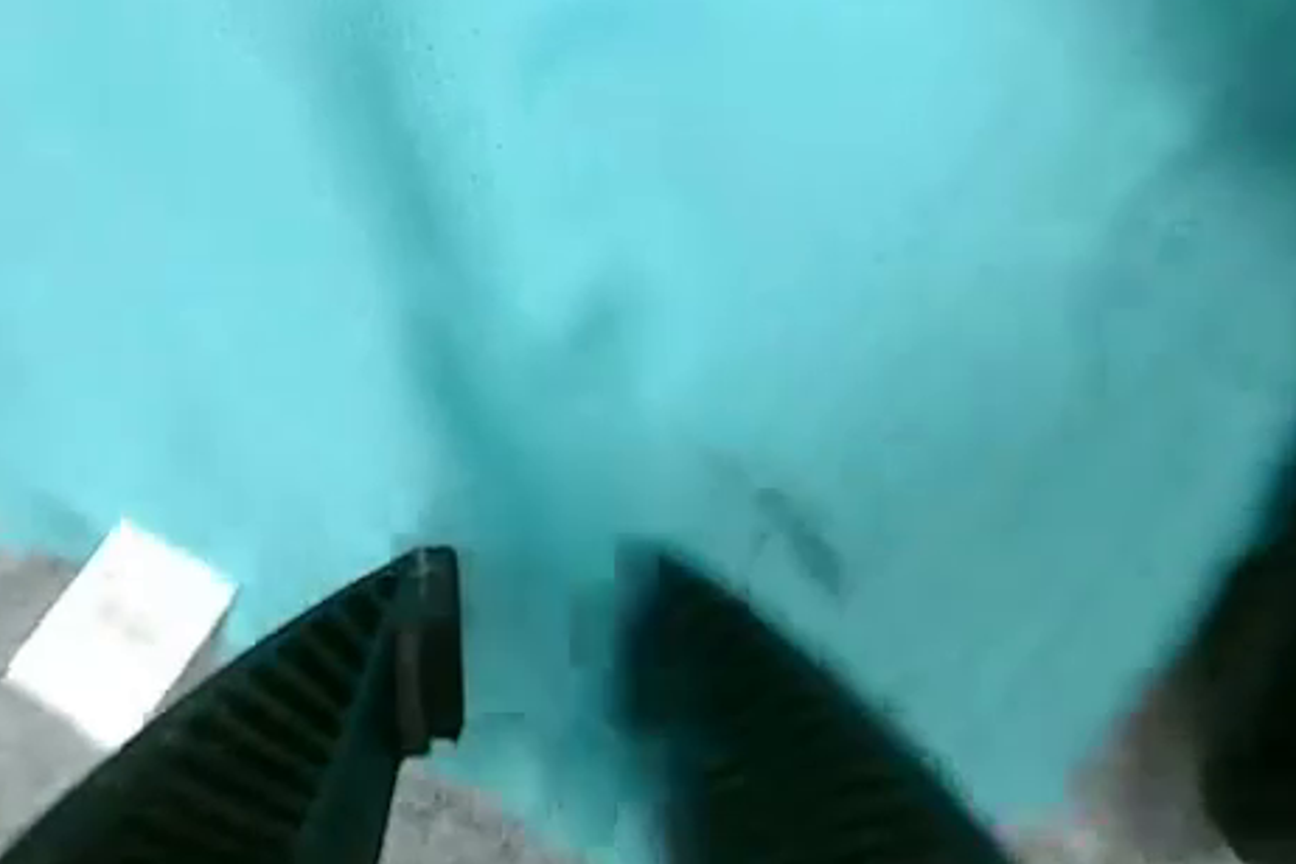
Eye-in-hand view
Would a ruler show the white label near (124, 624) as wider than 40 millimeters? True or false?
false
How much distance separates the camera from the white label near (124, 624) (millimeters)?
149 millimeters
